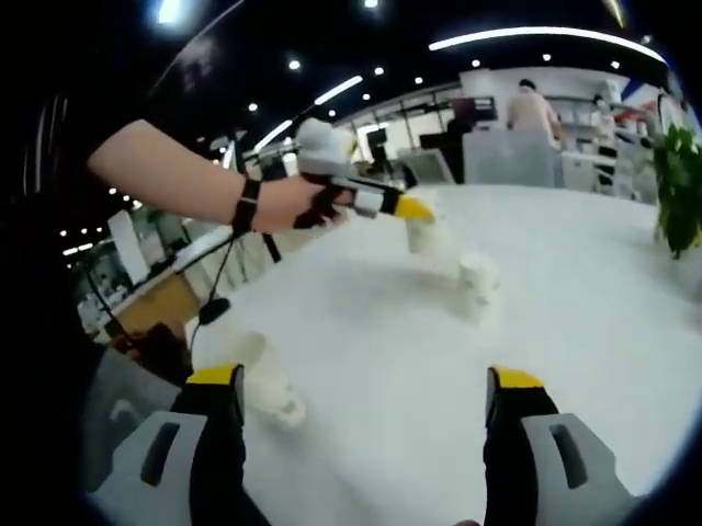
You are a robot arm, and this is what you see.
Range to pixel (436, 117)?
It's roughly 4.441 m from the lens.
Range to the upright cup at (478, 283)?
It's roughly 0.257 m from the lens.
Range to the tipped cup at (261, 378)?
It's roughly 0.169 m from the lens.
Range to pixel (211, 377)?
It's roughly 0.081 m from the lens.
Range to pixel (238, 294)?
It's roughly 0.565 m from the lens.
